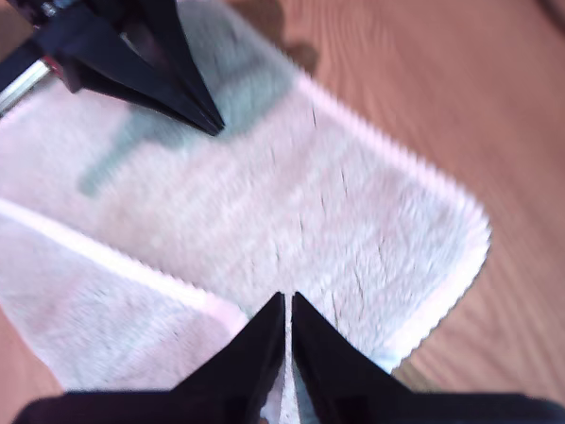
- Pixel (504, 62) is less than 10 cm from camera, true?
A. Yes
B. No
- B
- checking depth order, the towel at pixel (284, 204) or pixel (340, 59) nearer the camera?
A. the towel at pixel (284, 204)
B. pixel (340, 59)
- A
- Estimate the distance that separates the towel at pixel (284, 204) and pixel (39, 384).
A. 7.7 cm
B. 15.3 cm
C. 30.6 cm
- B
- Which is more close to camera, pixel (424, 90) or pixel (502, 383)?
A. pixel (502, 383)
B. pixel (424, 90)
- A
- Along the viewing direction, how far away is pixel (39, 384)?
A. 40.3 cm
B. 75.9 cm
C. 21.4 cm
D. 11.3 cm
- C
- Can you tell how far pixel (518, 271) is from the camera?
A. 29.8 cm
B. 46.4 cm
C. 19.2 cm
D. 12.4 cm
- C
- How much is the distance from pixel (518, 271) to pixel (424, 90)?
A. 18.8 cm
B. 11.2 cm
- B
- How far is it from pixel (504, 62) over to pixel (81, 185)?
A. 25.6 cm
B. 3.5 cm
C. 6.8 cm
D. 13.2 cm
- A
